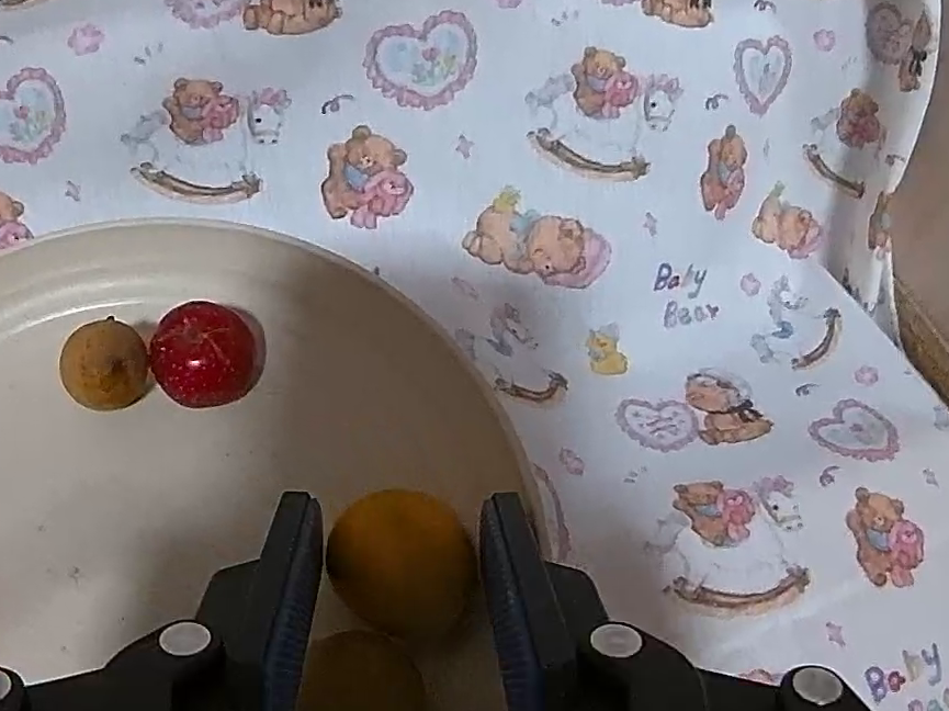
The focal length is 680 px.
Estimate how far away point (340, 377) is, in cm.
16.4
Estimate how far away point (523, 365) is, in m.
0.212
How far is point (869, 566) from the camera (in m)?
0.150
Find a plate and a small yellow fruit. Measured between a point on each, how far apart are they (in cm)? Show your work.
Plate: at (54, 530), depth: about 14.0 cm
Small yellow fruit: at (402, 560), depth: about 11.6 cm
Gap across the image: about 8.3 cm
Depth gap = 14.0 - 11.6 = 2.4 cm
Total distance = sqrt(gap across the image^2 + depth gap^2) = sqrt(8.3^2 + 2.4^2) = 8.6 cm
